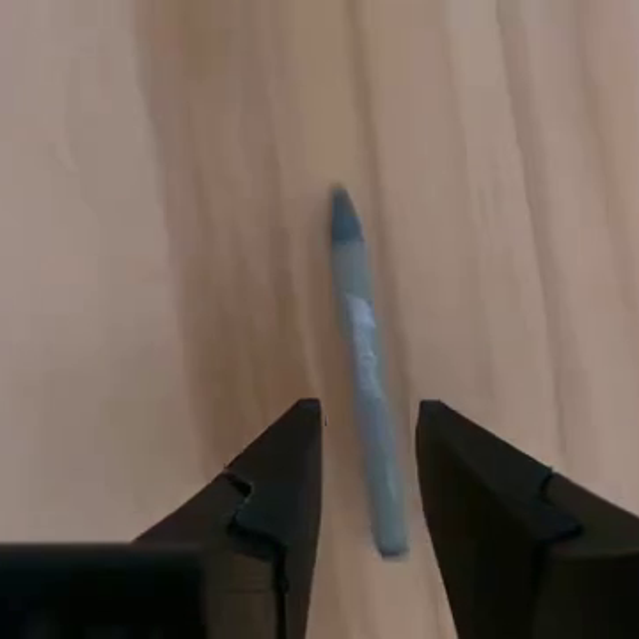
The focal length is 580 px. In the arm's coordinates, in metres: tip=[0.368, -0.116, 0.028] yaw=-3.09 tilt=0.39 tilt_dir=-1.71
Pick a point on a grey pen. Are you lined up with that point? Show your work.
Grey pen: at (362, 371)
Going straight down, the gripper lands at: (355, 405)
Offset right in the picture ≈ 0.002 m
Offset up in the picture ≈ 0.008 m
Picture right, in the arm's axes = (cos(yaw), sin(yaw)) = (cos(-3.09), sin(-3.09)) = (-0.999, -0.052)
Picture up, in the arm's axes = (-sin(yaw), cos(yaw)) = (0.052, -0.999)
Move = offset right · picture right + offset up · picture up = 0.002 · (-0.999, -0.052) + 0.008 · (0.052, -0.999) = (-0.002, -0.008) m
Target = tip + move = (0.368, -0.116) + (-0.002, -0.008) = (0.366, -0.124) m
Distance to move = √((-0.002)² + (-0.008)²) = 0.008 m
Lined up (within 0.02 m)? 0.008 < 0.02, so yes
